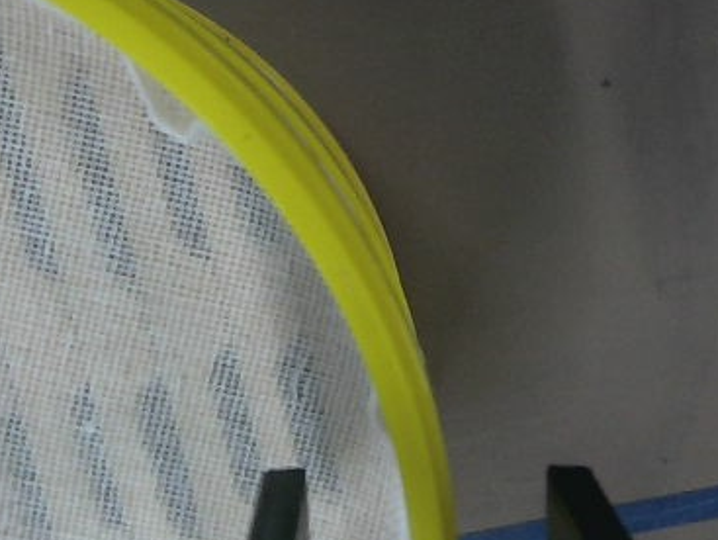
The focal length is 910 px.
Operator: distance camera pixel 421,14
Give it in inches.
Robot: Roughly 9.4 inches
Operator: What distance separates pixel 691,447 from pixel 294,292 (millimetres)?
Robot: Roughly 156 millimetres
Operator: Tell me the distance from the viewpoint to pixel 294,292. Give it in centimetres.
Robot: Roughly 16.3 centimetres
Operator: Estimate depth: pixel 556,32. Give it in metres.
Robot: Roughly 0.240 metres
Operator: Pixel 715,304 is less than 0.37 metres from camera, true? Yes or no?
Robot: Yes
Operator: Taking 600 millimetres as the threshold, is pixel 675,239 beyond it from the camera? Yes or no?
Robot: No
